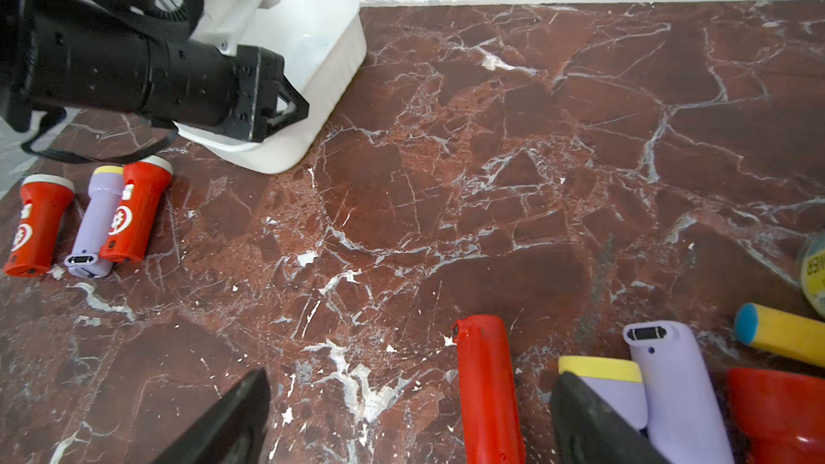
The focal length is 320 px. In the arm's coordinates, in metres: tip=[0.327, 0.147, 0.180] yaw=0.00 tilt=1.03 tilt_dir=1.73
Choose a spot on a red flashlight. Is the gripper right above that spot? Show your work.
Red flashlight: pixel (488, 400)
Spot straight below the gripper: (461, 401)
Error right in the picture ≈ 0.018 m
Error up in the picture ≈ 0.000 m
Picture right, in the arm's axes = (cos(yaw), sin(yaw)) = (cos(0.00), sin(0.00)) = (1.000, 0.000)
Picture up, in the arm's axes = (-sin(yaw), cos(yaw)) = (0.000, 1.000)
Move = error right · picture right + error up · picture up = 0.018 · (1.000, 0.000) + 0.000 · (0.000, 1.000) = (0.018, 0.000) m
Goal = tip + move = (0.327, 0.147) + (0.018, 0.000) = (0.345, 0.147) m
Distance to move = √(0.018² + 0.000²) = 0.018 m
Lined up (within 0.02 m)? 0.018 < 0.02, so yes
